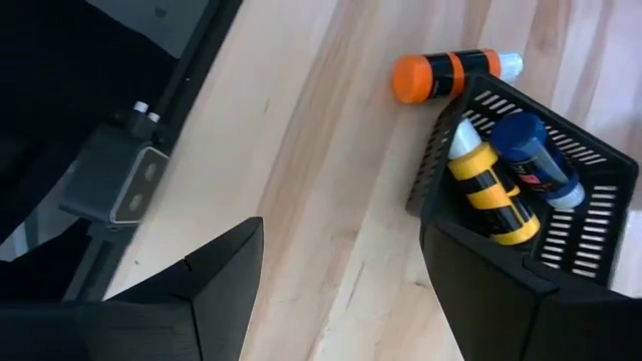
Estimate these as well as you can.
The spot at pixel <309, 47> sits 242 mm from the camera.
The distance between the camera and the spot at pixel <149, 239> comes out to 207 mm.
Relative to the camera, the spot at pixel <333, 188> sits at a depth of 238 mm.
